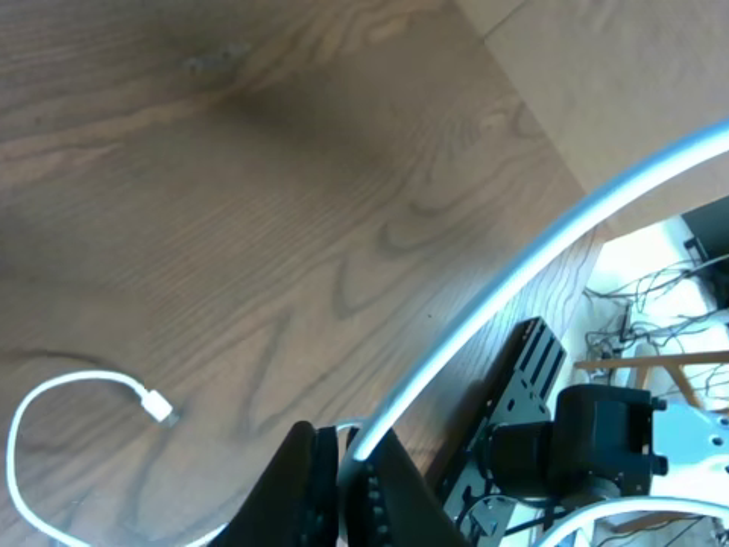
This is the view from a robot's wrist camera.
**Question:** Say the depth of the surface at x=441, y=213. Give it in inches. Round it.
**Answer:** I'd say 23 inches.

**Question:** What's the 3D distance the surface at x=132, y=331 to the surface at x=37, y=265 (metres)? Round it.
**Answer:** Somewhere around 0.07 metres.

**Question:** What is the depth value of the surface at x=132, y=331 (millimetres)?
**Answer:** 328 millimetres, roughly.

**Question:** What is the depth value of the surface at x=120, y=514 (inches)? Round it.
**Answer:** 11 inches from the camera.

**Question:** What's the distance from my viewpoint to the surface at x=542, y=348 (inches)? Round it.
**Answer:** I'd say 23 inches.

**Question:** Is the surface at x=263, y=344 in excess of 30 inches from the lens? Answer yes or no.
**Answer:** No.

